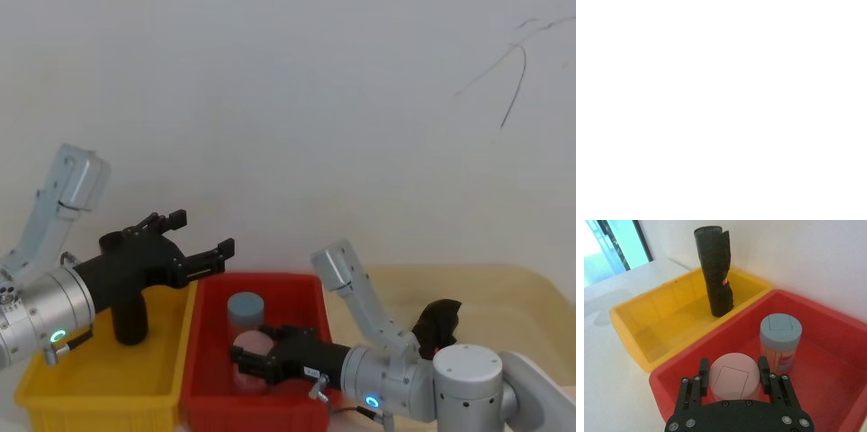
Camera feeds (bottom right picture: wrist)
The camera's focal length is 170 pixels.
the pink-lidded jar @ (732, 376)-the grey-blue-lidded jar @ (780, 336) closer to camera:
the pink-lidded jar
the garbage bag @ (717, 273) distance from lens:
286 mm
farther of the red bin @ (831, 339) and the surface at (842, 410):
the red bin @ (831, 339)
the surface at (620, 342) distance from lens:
344 mm
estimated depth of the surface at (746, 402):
112 mm
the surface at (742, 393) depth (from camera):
156 mm
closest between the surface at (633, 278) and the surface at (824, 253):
the surface at (824, 253)
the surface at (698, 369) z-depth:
239 mm
